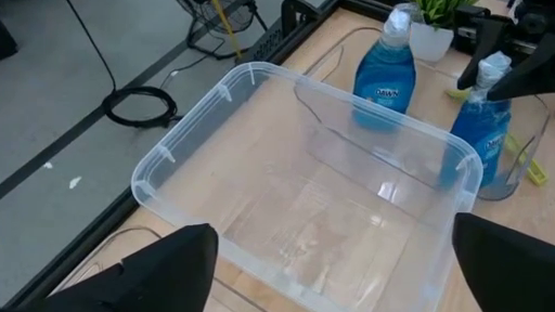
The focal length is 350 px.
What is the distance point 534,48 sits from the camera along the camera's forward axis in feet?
1.091

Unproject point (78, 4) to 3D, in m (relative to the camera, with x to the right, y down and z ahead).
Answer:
(-1.291, -0.983, 2.382)

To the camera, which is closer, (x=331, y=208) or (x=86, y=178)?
(x=331, y=208)

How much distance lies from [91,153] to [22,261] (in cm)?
50.4

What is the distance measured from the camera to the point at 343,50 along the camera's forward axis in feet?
1.949

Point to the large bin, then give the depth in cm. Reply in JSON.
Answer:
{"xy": [308, 217], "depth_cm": 42.3}

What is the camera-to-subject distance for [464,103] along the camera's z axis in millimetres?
354

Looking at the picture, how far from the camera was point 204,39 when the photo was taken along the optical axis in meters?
2.024

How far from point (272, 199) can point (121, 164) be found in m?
1.304

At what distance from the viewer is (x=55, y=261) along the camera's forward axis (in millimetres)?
401

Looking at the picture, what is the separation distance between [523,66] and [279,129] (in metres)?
0.275

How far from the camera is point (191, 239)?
9.0 cm

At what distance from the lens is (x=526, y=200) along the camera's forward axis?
1.349ft

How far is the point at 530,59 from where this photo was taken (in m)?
0.303

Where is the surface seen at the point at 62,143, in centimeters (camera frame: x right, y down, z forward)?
(-99.0, -5.6, 167.6)

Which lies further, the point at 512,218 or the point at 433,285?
the point at 512,218

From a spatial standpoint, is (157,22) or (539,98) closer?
(539,98)

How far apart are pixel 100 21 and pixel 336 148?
2324 mm
